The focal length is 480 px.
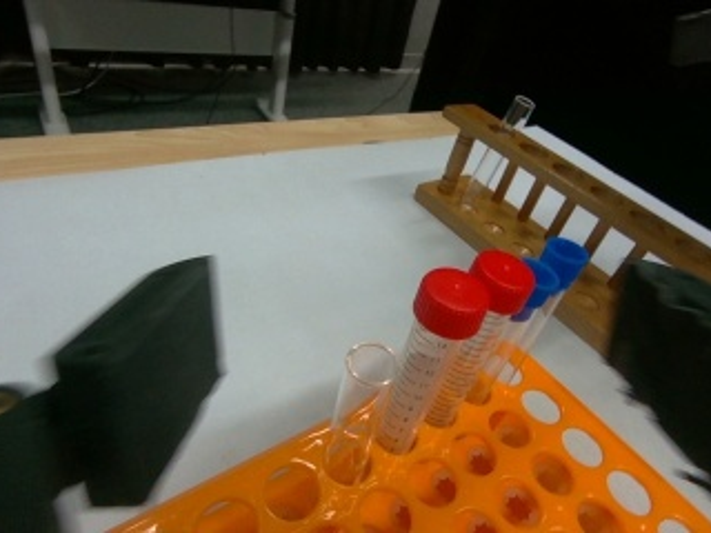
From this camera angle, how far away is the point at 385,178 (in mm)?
437

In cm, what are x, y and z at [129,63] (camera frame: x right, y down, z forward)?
(-91.4, -82.6, 196.3)

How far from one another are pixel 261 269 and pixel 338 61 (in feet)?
7.76

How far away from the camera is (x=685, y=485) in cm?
25.0

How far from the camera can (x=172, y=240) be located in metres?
0.31

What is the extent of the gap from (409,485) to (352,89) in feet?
7.87

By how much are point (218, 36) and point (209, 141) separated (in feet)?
4.56

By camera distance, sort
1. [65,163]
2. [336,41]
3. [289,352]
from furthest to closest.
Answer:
[336,41], [65,163], [289,352]

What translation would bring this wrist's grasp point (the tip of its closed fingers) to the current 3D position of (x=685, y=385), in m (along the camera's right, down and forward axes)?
(0.036, 0.011, -0.042)

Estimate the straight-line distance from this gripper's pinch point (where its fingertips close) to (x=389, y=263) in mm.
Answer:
232

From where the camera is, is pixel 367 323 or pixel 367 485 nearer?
pixel 367 485

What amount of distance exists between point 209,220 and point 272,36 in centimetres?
162.8

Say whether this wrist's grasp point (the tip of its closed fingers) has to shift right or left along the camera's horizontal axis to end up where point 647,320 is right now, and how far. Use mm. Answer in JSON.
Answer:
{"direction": "right", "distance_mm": 35}

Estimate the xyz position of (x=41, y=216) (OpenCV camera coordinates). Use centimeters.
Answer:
(-19.6, -3.1, 30.3)

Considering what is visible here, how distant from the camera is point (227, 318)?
0.896 ft

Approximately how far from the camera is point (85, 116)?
1.62 meters

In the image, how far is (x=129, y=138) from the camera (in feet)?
1.43

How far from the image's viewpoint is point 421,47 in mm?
2758

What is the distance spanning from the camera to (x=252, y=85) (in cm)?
213.3

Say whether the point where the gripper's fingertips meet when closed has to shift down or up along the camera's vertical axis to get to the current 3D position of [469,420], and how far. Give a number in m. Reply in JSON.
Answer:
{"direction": "down", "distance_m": 0.056}

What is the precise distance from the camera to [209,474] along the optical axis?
0.673 feet

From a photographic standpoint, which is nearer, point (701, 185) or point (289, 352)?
point (289, 352)

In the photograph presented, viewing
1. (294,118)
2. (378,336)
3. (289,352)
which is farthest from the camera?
(294,118)

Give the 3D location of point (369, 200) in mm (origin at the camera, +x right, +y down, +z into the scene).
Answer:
(12, -55, 402)

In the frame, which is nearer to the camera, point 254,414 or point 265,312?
point 254,414

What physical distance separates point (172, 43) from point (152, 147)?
1.37 m

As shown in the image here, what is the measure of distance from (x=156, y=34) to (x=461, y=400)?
5.580ft
